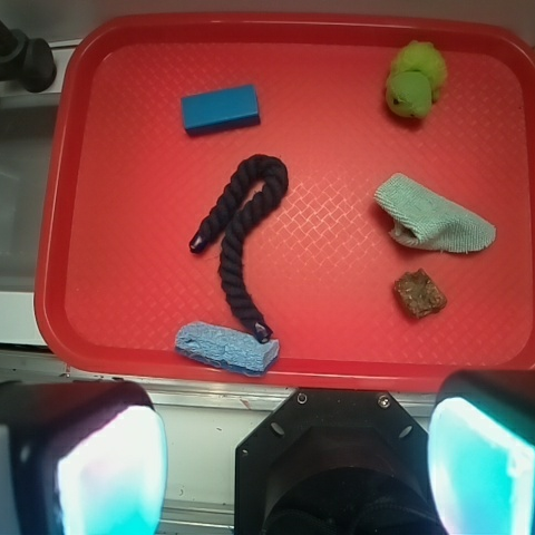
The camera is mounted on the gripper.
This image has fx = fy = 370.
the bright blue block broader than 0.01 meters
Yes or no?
yes

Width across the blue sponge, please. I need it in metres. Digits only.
0.028

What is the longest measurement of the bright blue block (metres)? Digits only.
0.061

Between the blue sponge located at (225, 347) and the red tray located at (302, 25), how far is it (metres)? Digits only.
0.264

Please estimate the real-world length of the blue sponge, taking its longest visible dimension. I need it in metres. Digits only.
0.073

